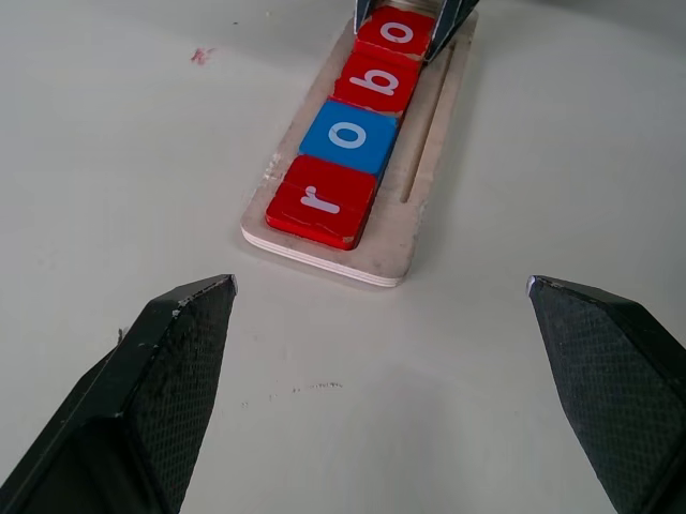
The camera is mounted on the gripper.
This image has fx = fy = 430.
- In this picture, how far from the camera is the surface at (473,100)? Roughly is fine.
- The surface at (473,100) sits about 18cm away.
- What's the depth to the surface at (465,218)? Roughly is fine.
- Its depth is about 15cm.
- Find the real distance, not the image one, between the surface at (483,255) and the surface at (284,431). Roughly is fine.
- I get 9cm.
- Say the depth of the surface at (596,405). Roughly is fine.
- The surface at (596,405) sits about 7cm away.
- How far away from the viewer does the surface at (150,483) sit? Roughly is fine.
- Somewhere near 6cm.
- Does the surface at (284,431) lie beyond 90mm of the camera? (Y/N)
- Y
